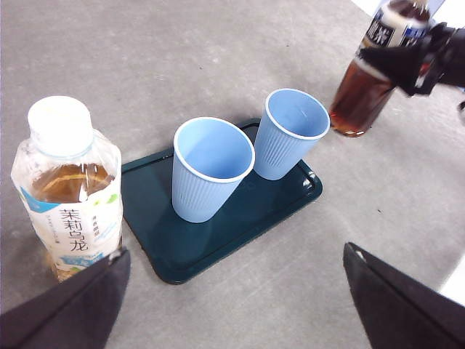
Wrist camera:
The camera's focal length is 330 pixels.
Down or up in the picture: which way must the bottle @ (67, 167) go to end up at the tray @ (179, 247)?
down
How should the gripper move laterally to line up with the bottle: to the right or to the left?
left
If the tray @ (179, 247) is the reference, is the bottle closer to the camera or farther away?
closer
Which side of the image would the tray @ (179, 247) move toward on its way to the bottle, the left or the right?
left
